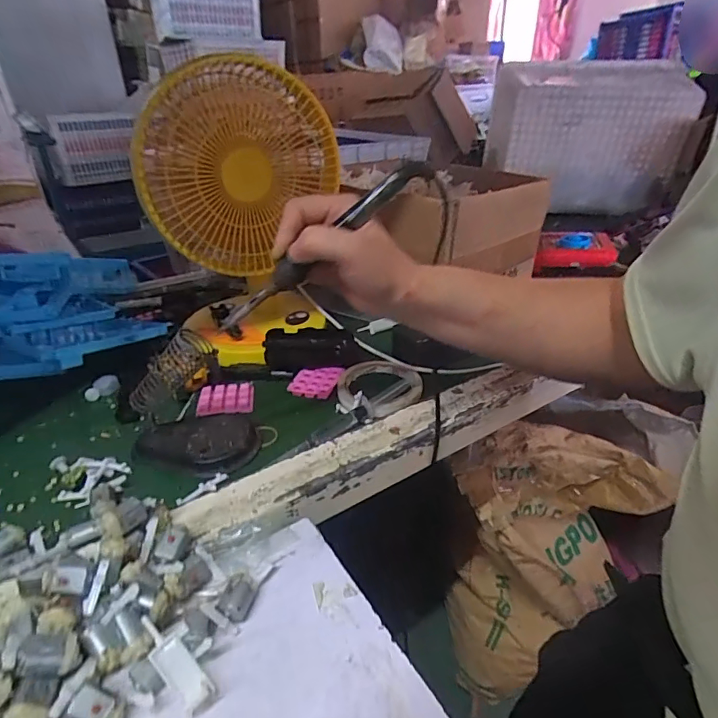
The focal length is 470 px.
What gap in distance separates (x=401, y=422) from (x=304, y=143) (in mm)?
323

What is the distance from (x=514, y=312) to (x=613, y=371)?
116 millimetres

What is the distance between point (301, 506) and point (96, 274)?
639 millimetres

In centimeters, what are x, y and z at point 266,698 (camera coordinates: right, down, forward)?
(-5.3, 19.7, 27.3)

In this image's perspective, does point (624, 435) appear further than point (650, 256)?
Yes

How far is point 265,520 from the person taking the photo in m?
0.37

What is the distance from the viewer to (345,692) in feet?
0.91

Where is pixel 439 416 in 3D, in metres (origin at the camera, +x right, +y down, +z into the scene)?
(0.080, 0.057, 0.467)

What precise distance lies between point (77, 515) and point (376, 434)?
264 mm

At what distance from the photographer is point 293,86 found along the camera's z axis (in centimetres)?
48.5

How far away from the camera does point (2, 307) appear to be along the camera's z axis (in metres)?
0.57

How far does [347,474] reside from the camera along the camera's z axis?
412 mm

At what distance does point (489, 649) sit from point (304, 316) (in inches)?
27.65

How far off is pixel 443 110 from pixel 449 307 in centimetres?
123.0

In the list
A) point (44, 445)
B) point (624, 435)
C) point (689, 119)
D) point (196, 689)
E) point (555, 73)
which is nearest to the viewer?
point (196, 689)

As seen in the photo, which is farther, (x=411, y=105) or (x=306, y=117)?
(x=411, y=105)

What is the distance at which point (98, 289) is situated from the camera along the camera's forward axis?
0.73 metres

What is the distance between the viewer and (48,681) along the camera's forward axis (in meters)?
0.26

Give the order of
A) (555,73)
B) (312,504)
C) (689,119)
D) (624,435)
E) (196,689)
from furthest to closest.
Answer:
(555,73) > (689,119) > (624,435) > (312,504) > (196,689)

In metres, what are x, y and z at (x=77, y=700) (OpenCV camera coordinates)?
(-0.153, 0.185, 0.256)

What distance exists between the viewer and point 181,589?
316 millimetres

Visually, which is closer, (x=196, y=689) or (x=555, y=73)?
(x=196, y=689)

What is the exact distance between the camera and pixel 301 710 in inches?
10.58
